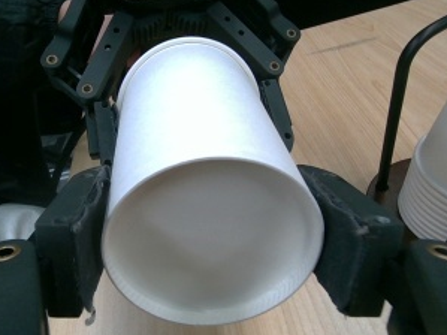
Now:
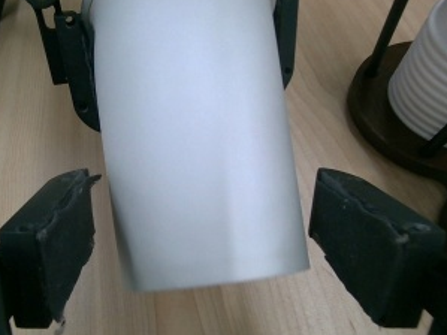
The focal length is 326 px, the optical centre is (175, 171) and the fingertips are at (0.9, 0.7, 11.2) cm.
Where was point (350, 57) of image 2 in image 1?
[365, 170]
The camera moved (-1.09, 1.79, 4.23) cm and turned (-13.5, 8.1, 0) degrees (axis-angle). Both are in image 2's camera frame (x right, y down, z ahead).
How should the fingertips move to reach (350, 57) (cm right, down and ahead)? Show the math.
Same point in image 1: (365, 170)
Lens distortion: small
Corrected for the turn = (365, 170) rotated by (13.5, -8.1, 0) degrees = (312, 94)
Parallax in x = 312 - 350 = -38 px
Pixels from centre = 312 - 175 = 137 px
Depth = (focal length × move right - pixels from centre × move ahead) / parallax = (326 × (-1.09) - 137 × 4.23) / (-38) = (-355.34 - 579.51) / (-38) = -934.85 / (-38) = 24.6 cm
Right of the camera = (x - centre x) × depth / focal length = (350 - 175) × 24.6 / 326 = 13.2 cm
Down from the camera = (y - centre y) × depth / focal length = (57 - 171) × 24.6 / 326 = -8.6 cm
From the fingertips = (right, down, depth) - fingertips = (13.2, -8.6, 24.6) - (0.9, 0.7, 11.2) = (12.3, -9.3, 13.4) cm
Would closing now pinch that exact spot? no
